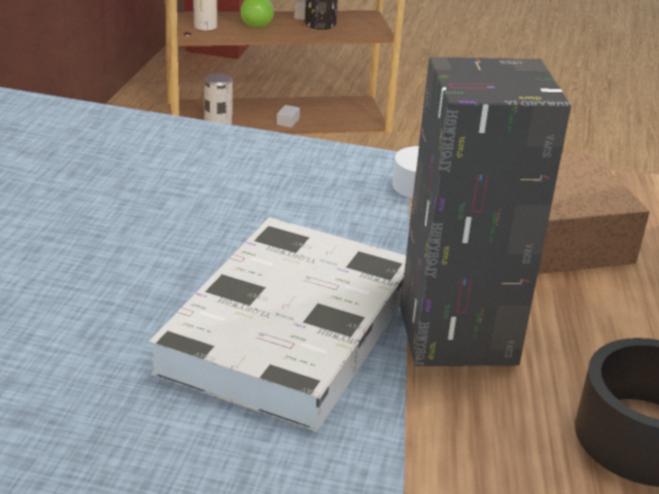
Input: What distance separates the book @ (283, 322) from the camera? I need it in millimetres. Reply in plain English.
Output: Estimated at 741mm.
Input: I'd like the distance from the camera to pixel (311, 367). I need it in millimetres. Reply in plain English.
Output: About 701mm.
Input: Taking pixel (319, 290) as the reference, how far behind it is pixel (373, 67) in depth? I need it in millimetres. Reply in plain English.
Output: Approximately 1929mm.
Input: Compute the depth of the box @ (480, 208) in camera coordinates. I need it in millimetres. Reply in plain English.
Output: Estimated at 686mm.
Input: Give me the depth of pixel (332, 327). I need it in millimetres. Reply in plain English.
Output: Roughly 739mm.
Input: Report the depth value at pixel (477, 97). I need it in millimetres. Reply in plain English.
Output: Maybe 652mm.
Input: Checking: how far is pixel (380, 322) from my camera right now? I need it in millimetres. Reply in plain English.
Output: About 772mm from the camera.
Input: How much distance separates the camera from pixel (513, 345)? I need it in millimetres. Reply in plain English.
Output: That's 751mm.
